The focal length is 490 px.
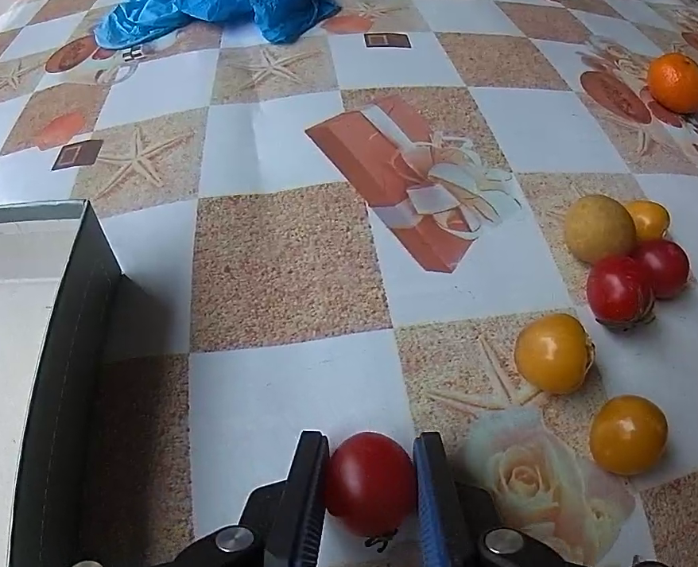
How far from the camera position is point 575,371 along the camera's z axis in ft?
0.403

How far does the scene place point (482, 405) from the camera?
134 millimetres

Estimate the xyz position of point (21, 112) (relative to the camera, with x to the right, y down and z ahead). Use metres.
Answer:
(-0.196, -0.106, 0.233)

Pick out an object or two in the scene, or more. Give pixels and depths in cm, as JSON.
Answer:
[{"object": "brown fruit", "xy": [598, 227], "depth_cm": 14.9}, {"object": "table", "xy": [279, 271], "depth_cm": 16.3}, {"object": "red tomato", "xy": [369, 482], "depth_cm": 10.2}]

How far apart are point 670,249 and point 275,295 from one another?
0.137 m

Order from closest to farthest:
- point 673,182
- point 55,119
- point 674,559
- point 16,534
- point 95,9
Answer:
point 16,534 → point 674,559 → point 673,182 → point 55,119 → point 95,9

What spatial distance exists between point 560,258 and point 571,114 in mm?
102

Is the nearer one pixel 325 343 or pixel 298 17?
pixel 325 343

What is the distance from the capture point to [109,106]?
0.227 metres

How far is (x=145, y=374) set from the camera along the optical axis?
139 mm

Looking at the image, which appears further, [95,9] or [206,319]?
[95,9]

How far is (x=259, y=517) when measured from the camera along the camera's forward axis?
0.287 feet

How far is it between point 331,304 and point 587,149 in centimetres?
14.4

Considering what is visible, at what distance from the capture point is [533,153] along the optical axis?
0.200 meters

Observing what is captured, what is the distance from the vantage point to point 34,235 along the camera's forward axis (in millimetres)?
141

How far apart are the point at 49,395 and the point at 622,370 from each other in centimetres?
16.7

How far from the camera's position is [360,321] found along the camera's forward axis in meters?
0.150

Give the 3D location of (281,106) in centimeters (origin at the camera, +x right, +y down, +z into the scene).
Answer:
(-3.2, -8.3, 21.8)
